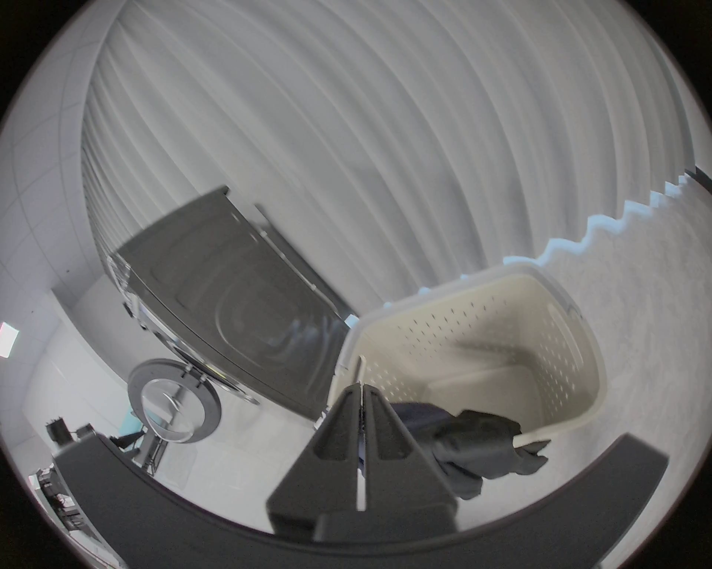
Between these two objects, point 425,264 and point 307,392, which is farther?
point 425,264

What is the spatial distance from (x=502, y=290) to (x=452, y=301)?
0.092 meters

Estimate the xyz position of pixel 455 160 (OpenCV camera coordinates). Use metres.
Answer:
(0.264, -0.334, 0.432)

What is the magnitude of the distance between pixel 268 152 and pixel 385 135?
16.48 inches

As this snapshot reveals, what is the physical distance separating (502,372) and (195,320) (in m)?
0.778

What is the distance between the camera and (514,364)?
0.409 m

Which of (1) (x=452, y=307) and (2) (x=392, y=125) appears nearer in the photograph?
(1) (x=452, y=307)

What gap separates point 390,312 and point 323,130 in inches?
23.03

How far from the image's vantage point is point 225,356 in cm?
37.2

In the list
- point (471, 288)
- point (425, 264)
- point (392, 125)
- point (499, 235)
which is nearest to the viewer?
point (471, 288)

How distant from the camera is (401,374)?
47.2 cm

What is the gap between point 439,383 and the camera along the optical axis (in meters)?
0.522

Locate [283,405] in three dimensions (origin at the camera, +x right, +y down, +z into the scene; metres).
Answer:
(-0.194, 0.323, 0.438)

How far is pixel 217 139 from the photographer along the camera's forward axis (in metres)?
0.515

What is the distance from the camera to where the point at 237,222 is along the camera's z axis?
51.0cm

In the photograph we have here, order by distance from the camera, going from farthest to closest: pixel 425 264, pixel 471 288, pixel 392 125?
pixel 425 264, pixel 392 125, pixel 471 288

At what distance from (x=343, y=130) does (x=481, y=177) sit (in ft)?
1.372

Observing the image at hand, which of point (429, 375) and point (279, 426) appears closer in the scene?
point (429, 375)

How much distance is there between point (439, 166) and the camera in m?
0.475

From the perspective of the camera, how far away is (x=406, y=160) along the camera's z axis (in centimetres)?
50.7

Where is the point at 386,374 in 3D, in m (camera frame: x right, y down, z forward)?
(0.068, 0.216, 0.431)

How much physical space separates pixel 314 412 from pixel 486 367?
511 mm

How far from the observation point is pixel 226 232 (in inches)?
18.41
